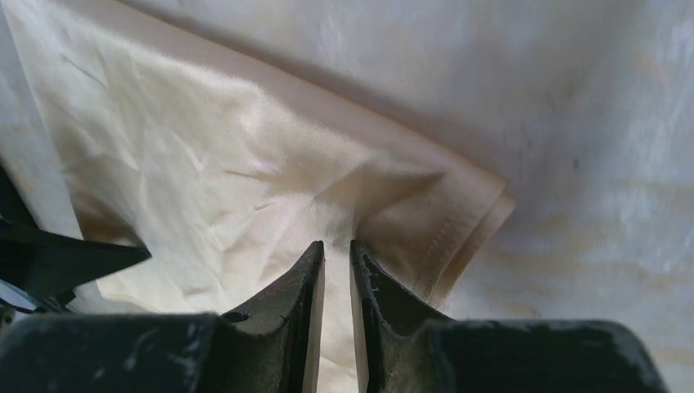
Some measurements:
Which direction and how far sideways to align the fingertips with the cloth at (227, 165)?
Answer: 5.2 cm to the left
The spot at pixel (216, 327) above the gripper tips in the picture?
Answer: no
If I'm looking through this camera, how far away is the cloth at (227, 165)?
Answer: 16.5 cm
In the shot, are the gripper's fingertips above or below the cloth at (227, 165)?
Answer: below
